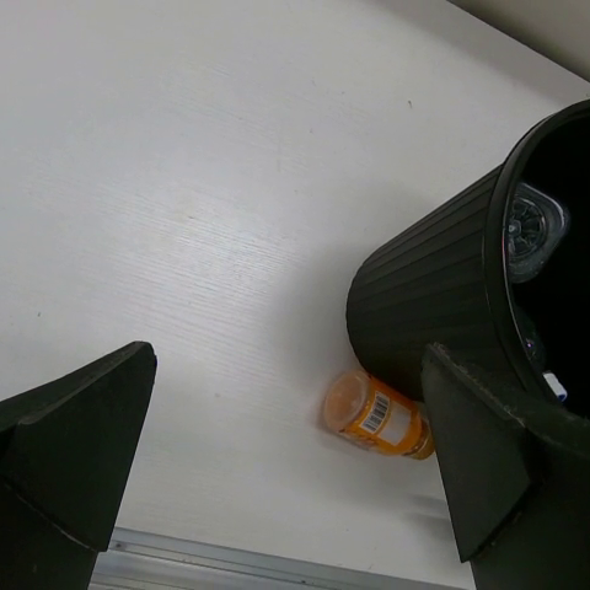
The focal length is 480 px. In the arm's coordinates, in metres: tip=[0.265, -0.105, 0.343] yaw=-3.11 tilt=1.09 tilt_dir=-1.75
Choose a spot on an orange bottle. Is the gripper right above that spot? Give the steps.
Orange bottle: pixel (365, 411)
Going straight down, the gripper lands at: (171, 372)
Gap right in the image: about 0.163 m
Gap up in the image: about -0.035 m
Image right, in the arm's axes = (cos(yaw), sin(yaw)) = (cos(-3.11), sin(-3.11)) = (-1.000, -0.032)
Image up, in the arm's axes = (-sin(yaw), cos(yaw)) = (0.032, -1.000)
Move = gap right * image right + gap up * image up = 0.163 * (-1.000, -0.032) + (-0.035) * (0.032, -1.000) = (-0.164, 0.030) m
New position = tip + move = (0.265, -0.105) + (-0.164, 0.030) = (0.101, -0.075) m
Length of the move = sqrt((-0.164)^2 + 0.030^2) = 0.167 m
Lined up (within 0.02 m)? 0.167 >= 0.02, so no
